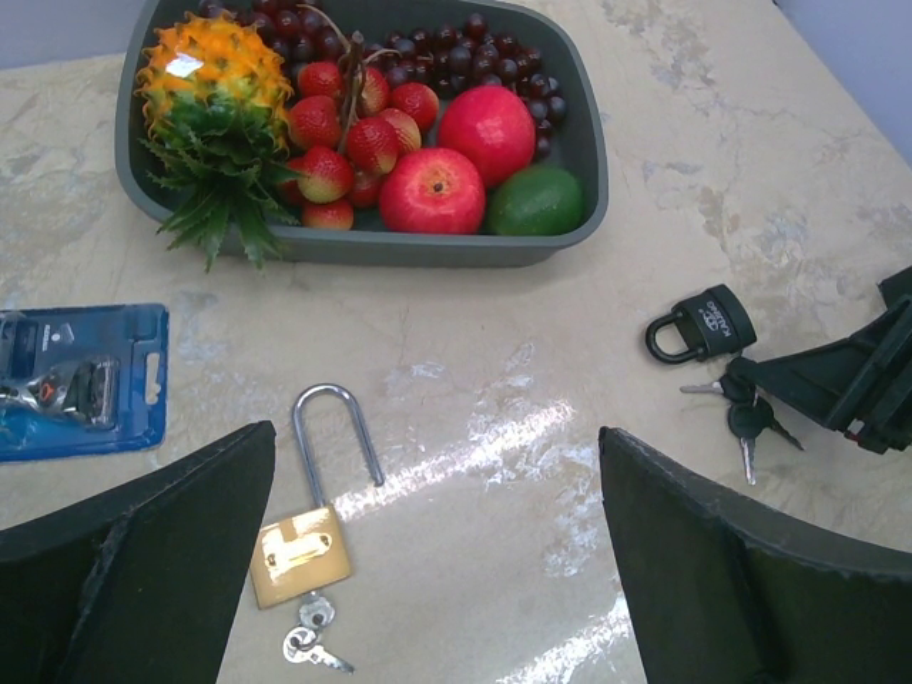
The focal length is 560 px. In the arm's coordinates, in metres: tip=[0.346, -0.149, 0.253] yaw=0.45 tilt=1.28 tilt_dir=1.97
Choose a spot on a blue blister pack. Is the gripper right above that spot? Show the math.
Blue blister pack: at (83, 371)
Going straight down, the gripper lands at: (387, 536)
Offset right in the picture ≈ -0.200 m
Offset up in the picture ≈ 0.096 m
Picture right, in the arm's axes = (cos(yaw), sin(yaw)) = (cos(0.45), sin(0.45)) = (0.900, 0.435)
Picture up, in the arm's axes = (-sin(yaw), cos(yaw)) = (-0.435, 0.900)
Move = offset right × picture right + offset up × picture up = -0.200 × (0.900, 0.435) + 0.096 × (-0.435, 0.900) = (-0.222, -0.001) m
Target = tip + move = (0.346, -0.149) + (-0.222, -0.001) = (0.124, -0.150) m
Length of the move = √((-0.222)² + (-0.001)²) = 0.222 m
Lined up (within 0.02 m)? 0.222 ≥ 0.02, so no
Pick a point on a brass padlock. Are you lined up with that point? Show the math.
Brass padlock: at (299, 555)
Going straight down, the gripper lands at: (387, 536)
Offset right in the picture ≈ -0.053 m
Offset up in the picture ≈ -0.013 m
Picture right, in the arm's axes = (cos(yaw), sin(yaw)) = (cos(0.45), sin(0.45)) = (0.900, 0.435)
Picture up, in the arm's axes = (-sin(yaw), cos(yaw)) = (-0.435, 0.900)
Move = offset right × picture right + offset up × picture up = -0.053 × (0.900, 0.435) + (-0.013) × (-0.435, 0.900) = (-0.042, -0.035) m
Target = tip + move = (0.346, -0.149) + (-0.042, -0.035) = (0.304, -0.184) m
Length of the move = √((-0.042)² + (-0.035)²) = 0.055 m
Lined up (within 0.02 m)? 0.055 ≥ 0.02, so no
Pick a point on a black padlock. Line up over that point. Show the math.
Black padlock: at (714, 324)
Going straight down, the gripper lands at: (387, 536)
Offset right in the picture ≈ 0.253 m
Offset up in the picture ≈ 0.164 m
Picture right, in the arm's axes = (cos(yaw), sin(yaw)) = (cos(0.45), sin(0.45)) = (0.900, 0.435)
Picture up, in the arm's axes = (-sin(yaw), cos(yaw)) = (-0.435, 0.900)
Move = offset right × picture right + offset up × picture up = 0.253 × (0.900, 0.435) + 0.164 × (-0.435, 0.900) = (0.156, 0.258) m
Target = tip + move = (0.346, -0.149) + (0.156, 0.258) = (0.502, 0.109) m
Length of the move = √(0.156² + 0.258²) = 0.301 m
Lined up to begin with (within 0.02 m)? 0.301 ≥ 0.02, so no
